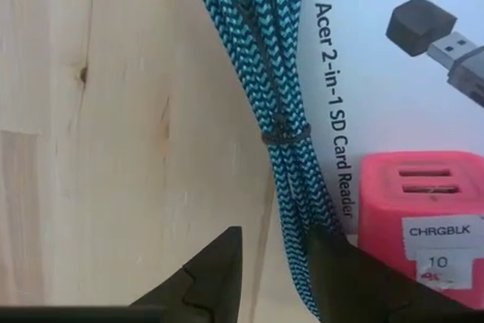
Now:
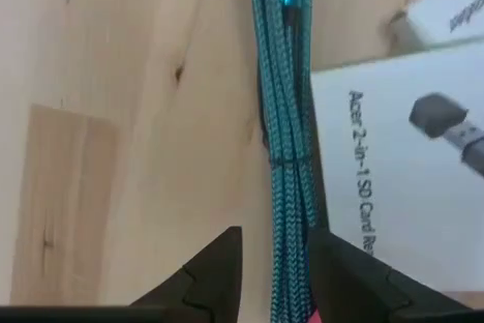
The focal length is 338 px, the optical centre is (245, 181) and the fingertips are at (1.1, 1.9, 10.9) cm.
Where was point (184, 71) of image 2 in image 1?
[88, 72]
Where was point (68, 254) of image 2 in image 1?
[9, 270]
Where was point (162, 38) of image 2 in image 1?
[60, 41]
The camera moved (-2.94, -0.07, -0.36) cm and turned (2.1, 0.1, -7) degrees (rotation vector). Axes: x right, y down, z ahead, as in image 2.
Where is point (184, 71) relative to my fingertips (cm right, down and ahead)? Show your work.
Match in image 1: (88, 72)
Lens distortion: small
With the camera's turn undone = (88, 72) rotated by (-2.1, -0.1, 7) degrees = (103, 67)
Shift in x = 103 - 184 = -81 px
Pixels from centre = 103 - 245 = -142 px
Depth = (focal length * move right - pixels from centre * move ahead) / shift = (338 * (-2.94) - (-142) * (-0.36)) / (-81) = (-993.72 - 51.12) / (-81) = -1044.84 / (-81) = 12.9 cm
Right of the camera = (x - centre x) * depth / focal length = (184 - 245) * 12.9 / 338 = -2.3 cm
Down from the camera = (y - centre y) * depth / focal length = (71 - 181) * 12.9 / 338 = -4.2 cm
Offset = (right, down, depth) - fingertips = (-2.3, -4.2, 12.9) - (1.1, 1.9, 10.9) = (-3.4, -6.1, 2.0) cm
Would the fingertips close on that exact spot? no
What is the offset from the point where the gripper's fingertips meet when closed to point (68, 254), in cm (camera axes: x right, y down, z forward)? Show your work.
Match in image 1: (9, 270)
Lens distortion: small
With the camera's turn undone = (9, 270) rotated by (-2.1, -0.1, 7) degrees = (-4, 254)
Shift in x = -4 - 68 = -72 px
Pixels from centre = -4 - 245 = -249 px
Depth = (focal length * move right - pixels from centre * move ahead) / shift = (338 * (-2.94) - (-249) * (-0.36)) / (-72) = (-993.72 - 89.64) / (-72) = -1083.36 / (-72) = 15.0 cm
Right of the camera = (x - centre x) * depth / focal length = (68 - 245) * 15.0 / 338 = -7.9 cm
Down from the camera = (y - centre y) * depth / focal length = (254 - 181) * 15.0 / 338 = 3.2 cm
Offset = (right, down, depth) - fingertips = (-7.9, 3.2, 15.0) - (1.1, 1.9, 10.9) = (-9.0, 1.3, 4.1) cm
Would the fingertips close on that exact spot? no
